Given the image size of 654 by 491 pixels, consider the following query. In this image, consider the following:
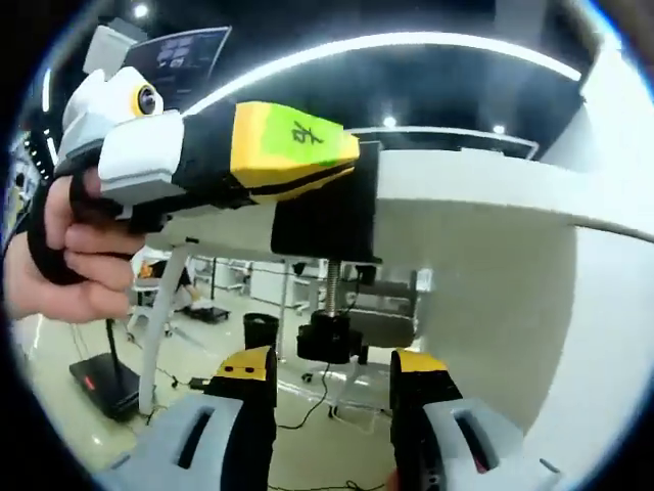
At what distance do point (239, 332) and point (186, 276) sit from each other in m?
0.780

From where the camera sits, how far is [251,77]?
5.707 ft

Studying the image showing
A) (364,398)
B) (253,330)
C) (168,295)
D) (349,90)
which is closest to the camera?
(168,295)

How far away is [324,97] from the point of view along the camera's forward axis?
2505 mm

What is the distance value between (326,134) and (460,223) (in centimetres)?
7.9

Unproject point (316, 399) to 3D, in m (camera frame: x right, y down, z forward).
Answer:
(-0.105, 0.772, 0.892)

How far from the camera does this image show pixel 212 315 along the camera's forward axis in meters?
1.805

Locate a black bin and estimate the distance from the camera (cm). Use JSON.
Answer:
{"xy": [260, 329], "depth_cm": 128.8}

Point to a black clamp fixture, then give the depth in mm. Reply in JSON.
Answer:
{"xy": [325, 217], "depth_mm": 90}

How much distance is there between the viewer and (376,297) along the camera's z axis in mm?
1294

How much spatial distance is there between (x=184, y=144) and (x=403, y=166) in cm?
8.4

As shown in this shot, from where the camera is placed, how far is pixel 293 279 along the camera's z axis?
3.310m

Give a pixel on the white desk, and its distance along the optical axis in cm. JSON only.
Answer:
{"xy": [491, 194], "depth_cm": 7.1}

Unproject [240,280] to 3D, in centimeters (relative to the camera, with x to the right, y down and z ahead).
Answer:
(-170.0, 59.8, 351.1)

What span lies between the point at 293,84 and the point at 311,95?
31.5 cm

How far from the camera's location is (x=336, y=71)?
1.992 metres

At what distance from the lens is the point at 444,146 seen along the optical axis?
2949mm

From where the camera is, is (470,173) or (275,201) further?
(275,201)

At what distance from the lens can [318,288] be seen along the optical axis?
1.097 meters

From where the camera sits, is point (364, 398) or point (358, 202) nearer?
point (358, 202)
